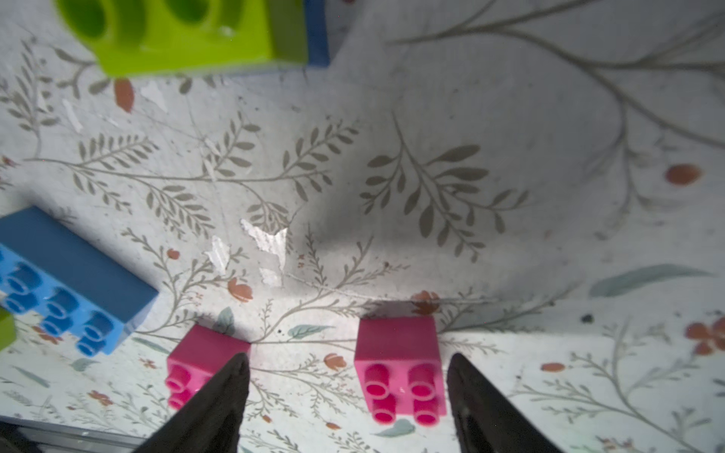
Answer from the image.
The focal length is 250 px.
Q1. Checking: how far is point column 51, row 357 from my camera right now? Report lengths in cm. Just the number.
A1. 17.5

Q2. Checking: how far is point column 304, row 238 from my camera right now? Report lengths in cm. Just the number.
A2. 9.8

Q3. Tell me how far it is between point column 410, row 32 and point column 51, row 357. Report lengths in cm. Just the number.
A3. 28.2

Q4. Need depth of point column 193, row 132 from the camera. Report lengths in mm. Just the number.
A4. 86

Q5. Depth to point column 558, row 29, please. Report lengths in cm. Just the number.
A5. 6.0

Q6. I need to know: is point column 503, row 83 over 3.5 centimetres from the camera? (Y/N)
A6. Y

